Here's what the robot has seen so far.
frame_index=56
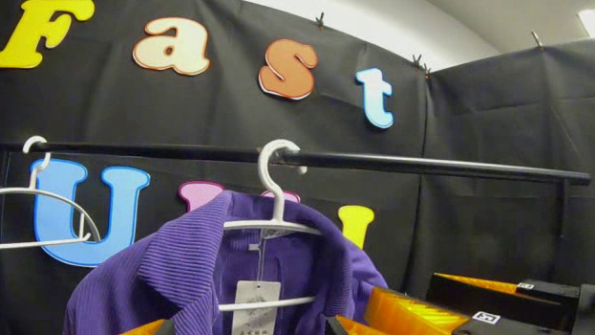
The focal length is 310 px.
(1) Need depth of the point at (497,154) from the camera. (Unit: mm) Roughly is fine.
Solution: 876 mm
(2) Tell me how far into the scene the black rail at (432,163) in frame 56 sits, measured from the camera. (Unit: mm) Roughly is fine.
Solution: 284 mm
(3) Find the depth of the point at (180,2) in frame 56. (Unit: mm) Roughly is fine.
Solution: 860 mm
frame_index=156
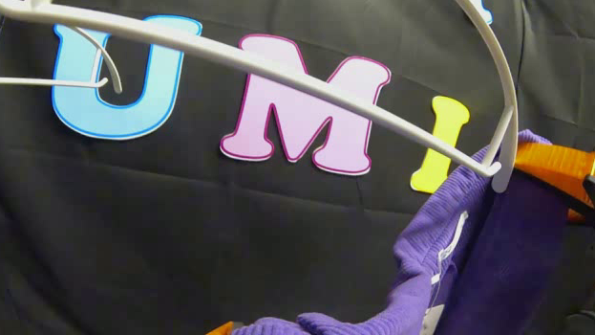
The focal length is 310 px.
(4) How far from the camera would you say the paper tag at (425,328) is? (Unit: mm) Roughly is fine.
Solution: 160 mm
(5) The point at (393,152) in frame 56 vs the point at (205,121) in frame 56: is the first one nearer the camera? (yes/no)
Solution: No
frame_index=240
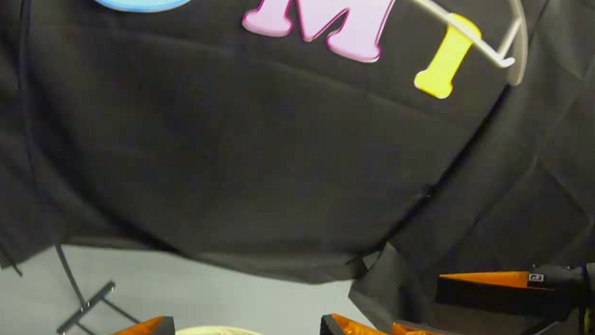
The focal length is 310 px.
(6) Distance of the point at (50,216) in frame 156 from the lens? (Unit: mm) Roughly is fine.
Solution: 500 mm
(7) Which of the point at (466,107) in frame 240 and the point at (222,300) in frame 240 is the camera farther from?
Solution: The point at (222,300) in frame 240
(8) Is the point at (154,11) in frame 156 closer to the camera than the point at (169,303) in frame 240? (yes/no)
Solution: Yes
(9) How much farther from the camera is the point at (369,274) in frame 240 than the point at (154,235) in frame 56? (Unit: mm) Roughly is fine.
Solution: 929 mm
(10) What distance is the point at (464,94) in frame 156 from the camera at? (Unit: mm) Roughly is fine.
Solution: 737 mm
